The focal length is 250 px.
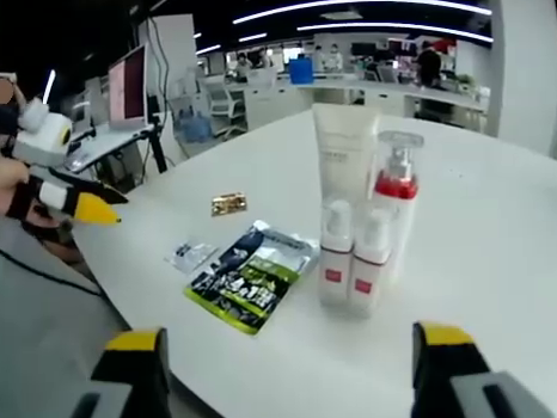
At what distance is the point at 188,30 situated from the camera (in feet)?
12.132

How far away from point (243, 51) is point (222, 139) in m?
2.913

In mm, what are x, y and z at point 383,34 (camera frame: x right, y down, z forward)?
(2264, -3942, 4220)

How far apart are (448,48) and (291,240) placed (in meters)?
6.099

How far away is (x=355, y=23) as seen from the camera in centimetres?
431.9

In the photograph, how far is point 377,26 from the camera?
4.216 m

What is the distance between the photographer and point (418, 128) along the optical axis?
81.4cm

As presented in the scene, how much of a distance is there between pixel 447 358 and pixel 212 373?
0.201 metres

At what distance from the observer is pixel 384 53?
388.7cm

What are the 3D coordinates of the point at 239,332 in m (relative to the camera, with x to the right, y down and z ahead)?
(-0.040, 0.124, 0.228)

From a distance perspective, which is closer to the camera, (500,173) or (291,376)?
(291,376)

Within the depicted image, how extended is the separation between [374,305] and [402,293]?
0.055 metres

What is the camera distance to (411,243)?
0.308 m

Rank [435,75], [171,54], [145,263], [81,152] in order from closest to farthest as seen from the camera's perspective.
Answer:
1. [145,263]
2. [81,152]
3. [435,75]
4. [171,54]

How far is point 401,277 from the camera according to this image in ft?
0.858

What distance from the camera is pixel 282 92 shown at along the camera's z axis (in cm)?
264.2

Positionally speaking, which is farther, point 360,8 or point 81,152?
point 360,8

